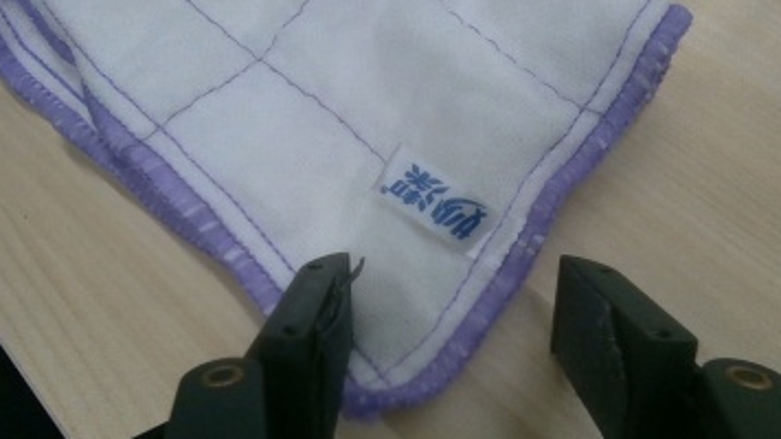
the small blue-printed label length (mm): 27
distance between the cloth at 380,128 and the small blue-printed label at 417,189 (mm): 25
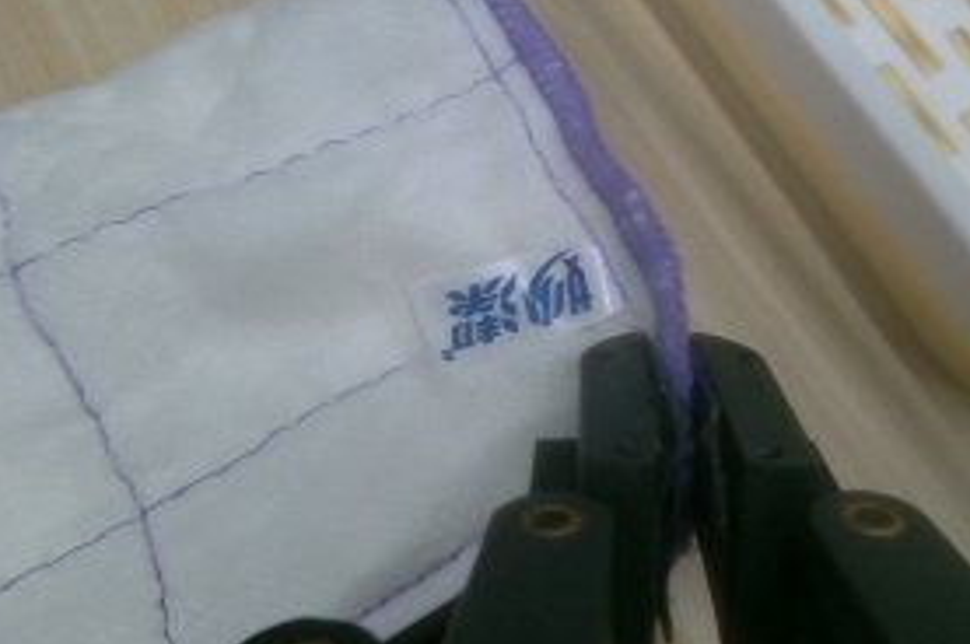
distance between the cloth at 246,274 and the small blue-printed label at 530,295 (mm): 43
